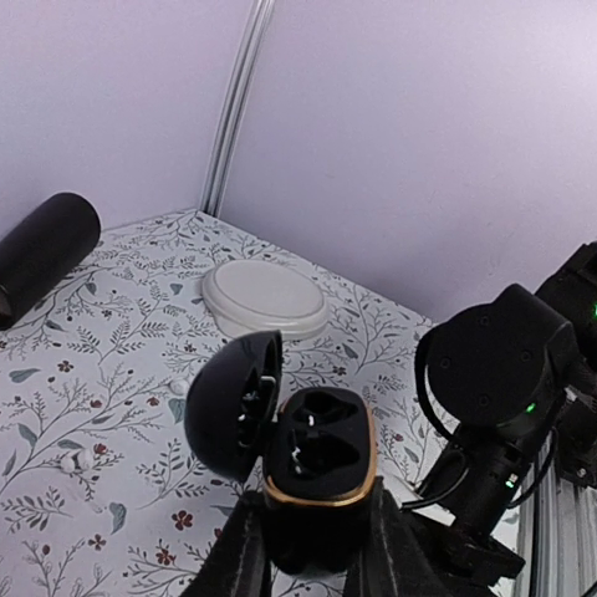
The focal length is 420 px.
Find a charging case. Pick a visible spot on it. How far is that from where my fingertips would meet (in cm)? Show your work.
Where the fingertips would meet: pixel (314, 507), depth: about 9.4 cm
Charging case: pixel (251, 295), depth: about 55.5 cm
Forward = object depth - fingertip depth = 55.5 - 9.4 = 46.1 cm
Right of the fingertips: about -8.2 cm
Down from the fingertips: about -4.8 cm
Total distance = sqrt(forward^2 + right^2 + down^2) = sqrt(46.1^2 + (-8.2)^2 + (-4.8)^2) = 47.1 cm
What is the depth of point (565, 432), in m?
0.494
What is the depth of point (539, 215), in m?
0.635
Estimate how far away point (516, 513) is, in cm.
37.1
